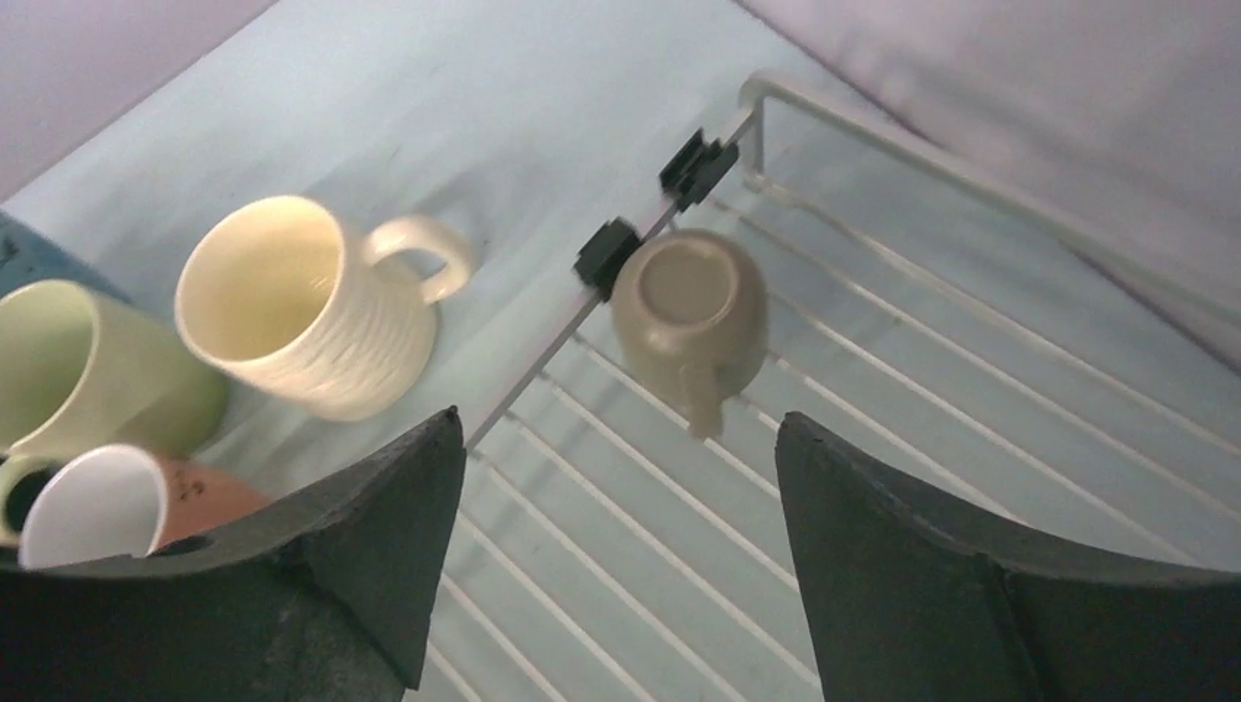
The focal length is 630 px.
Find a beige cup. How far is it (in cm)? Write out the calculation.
Position in the image: (691, 291)
Edge pixels: (632, 255), (753, 376)
Apparent size = √((753 - 632)² + (376 - 255)²) = 171 px
Actual size ≈ 7.1 cm
Depth = focal length × actual size / apparent size = 630 × 7.1 / 171 = 26.2 cm
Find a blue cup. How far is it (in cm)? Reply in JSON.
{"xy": [37, 259], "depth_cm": 34.3}
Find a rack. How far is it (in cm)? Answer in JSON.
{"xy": [968, 351], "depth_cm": 30.5}
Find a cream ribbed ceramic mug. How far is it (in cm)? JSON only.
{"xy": [330, 361], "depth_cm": 29.9}
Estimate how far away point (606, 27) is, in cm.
42.0
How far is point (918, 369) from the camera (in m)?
0.308
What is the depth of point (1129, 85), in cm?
23.9
